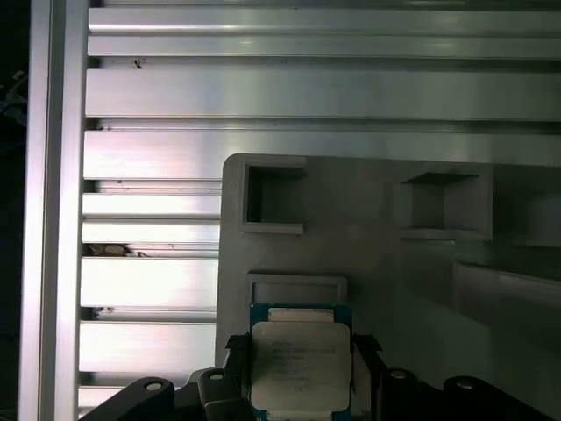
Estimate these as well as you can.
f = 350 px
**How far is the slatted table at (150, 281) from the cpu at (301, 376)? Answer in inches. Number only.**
4.6

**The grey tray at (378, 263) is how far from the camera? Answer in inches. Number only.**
8.2

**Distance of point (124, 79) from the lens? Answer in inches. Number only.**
8.6

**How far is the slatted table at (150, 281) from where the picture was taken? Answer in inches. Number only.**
8.4

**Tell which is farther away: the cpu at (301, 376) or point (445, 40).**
point (445, 40)

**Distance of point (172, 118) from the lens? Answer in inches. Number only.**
8.6

